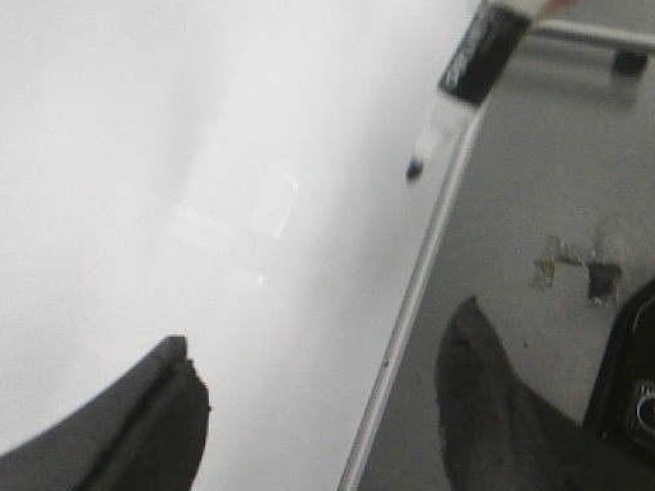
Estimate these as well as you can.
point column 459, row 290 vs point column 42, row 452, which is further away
Point column 459, row 290
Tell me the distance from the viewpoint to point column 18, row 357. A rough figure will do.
30 centimeters
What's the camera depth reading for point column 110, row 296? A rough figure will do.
32 centimeters
